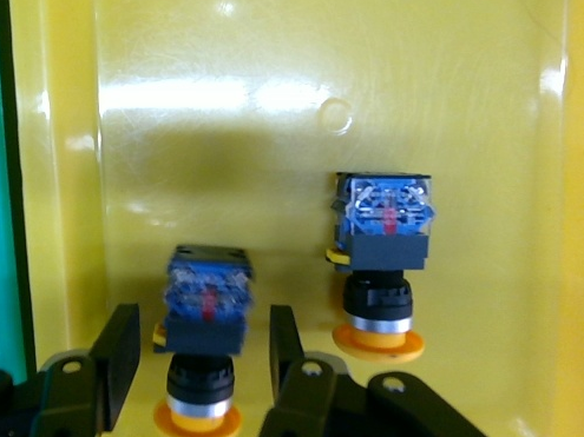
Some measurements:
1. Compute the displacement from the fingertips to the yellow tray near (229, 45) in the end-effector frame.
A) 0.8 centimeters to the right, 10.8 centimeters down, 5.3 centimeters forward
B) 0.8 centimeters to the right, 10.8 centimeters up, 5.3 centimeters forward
B
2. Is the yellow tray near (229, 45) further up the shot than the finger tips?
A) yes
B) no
A
